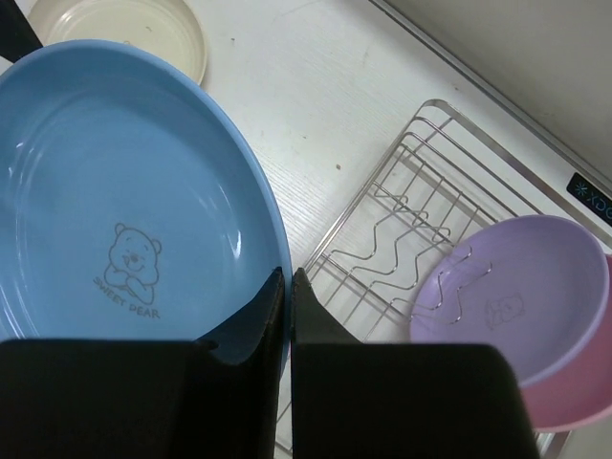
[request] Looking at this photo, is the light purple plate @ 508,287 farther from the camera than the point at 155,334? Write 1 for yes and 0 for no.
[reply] 1
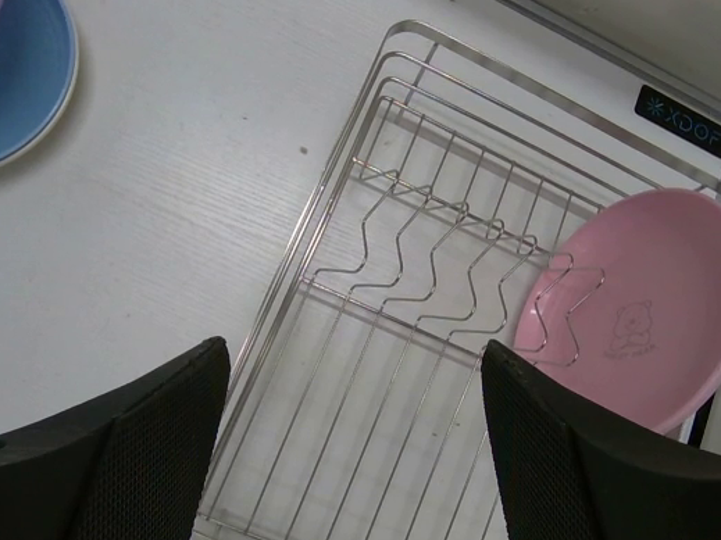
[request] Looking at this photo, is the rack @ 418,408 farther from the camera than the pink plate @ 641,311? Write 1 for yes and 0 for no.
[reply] 1
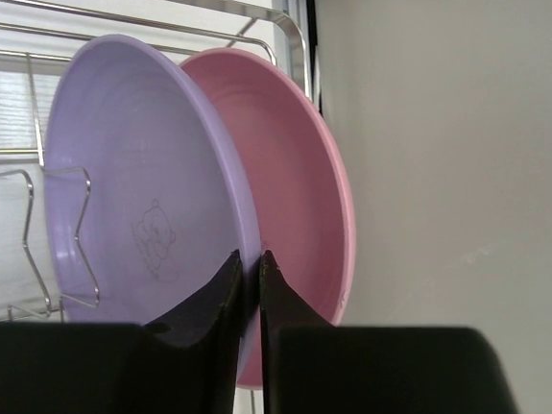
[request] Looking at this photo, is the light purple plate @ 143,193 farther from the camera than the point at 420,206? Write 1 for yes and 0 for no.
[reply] 0
